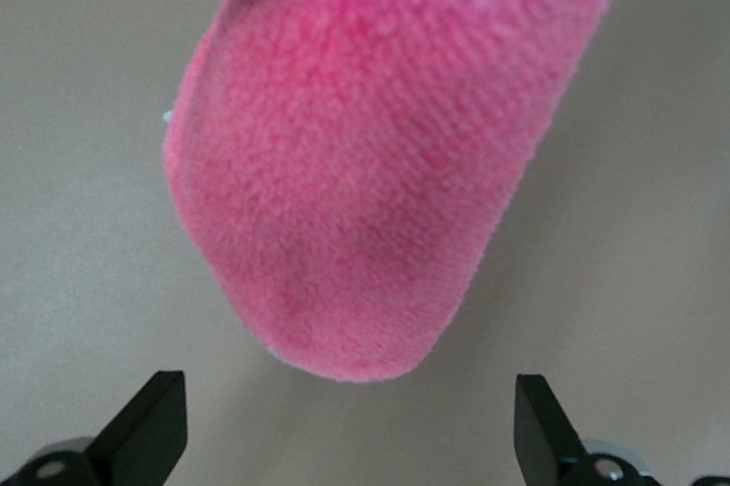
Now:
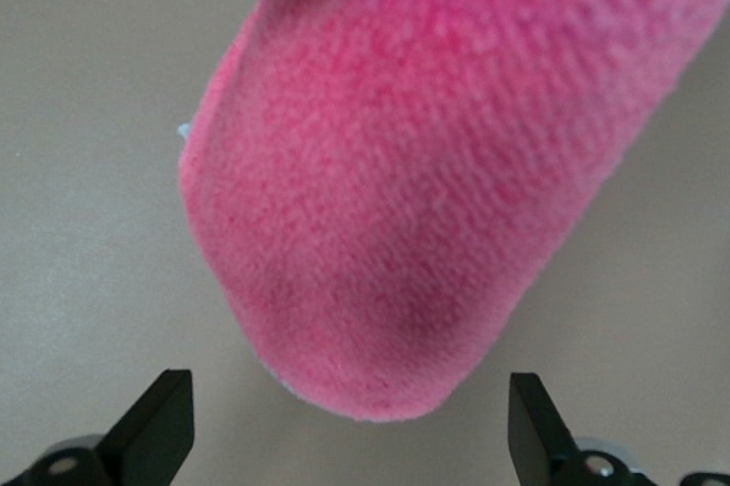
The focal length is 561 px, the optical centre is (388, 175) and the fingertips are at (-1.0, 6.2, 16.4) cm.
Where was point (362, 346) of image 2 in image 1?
[331, 308]
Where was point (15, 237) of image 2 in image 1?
[21, 227]
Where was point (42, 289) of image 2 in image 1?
[50, 275]
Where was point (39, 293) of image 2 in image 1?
[48, 280]
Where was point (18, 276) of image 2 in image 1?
[26, 264]
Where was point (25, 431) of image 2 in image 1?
[41, 411]
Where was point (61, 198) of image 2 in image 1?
[64, 188]
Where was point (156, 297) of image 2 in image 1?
[159, 280]
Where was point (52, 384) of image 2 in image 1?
[64, 366]
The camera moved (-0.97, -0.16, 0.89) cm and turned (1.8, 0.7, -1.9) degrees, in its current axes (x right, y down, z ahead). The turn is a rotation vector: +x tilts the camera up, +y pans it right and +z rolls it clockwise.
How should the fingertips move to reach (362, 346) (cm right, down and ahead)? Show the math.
Same point in image 1: (331, 308)
Lens distortion: small
Without the rotation = (331, 308) rotated by (-1.8, -0.7, 1.9) degrees = (319, 325)
Shift in x = 319 - 362 = -43 px
Pixels from centre = 319 - 388 = -69 px
Depth = (focal length * move right - pixels from centre * move ahead) / shift = (561 * (-0.97) - (-69) * 0.89) / (-43) = (-544.17 - (-61.41)) / (-43) = -482.76 / (-43) = 11.2 cm
Right of the camera = (x - centre x) * depth / focal length = (362 - 388) * 11.2 / 561 = -0.5 cm
Down from the camera = (y - centre y) * depth / focal length = (346 - 175) * 11.2 / 561 = 3.4 cm
Offset = (right, down, depth) - fingertips = (-0.5, 3.4, 11.2) - (-1.0, 6.2, 16.4) = (0.5, -2.8, -5.2) cm
Between the fingers? no
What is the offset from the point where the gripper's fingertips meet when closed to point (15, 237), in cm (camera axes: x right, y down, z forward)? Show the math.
Same point in image 1: (21, 227)
Lens distortion: small
Without the rotation = (21, 227) rotated by (-1.8, -0.7, 1.9) degrees = (8, 233)
Shift in x = 8 - 15 = -7 px, too small to triangulate
Depth: about 31.1 cm
Right of the camera: about -20.9 cm
Down from the camera: about 3.5 cm
Offset = (right, down, depth) - fingertips = (-20.9, 3.5, 31.1) - (-1.0, 6.2, 16.4) = (-19.9, -2.7, 14.7) cm
Between the fingers? no
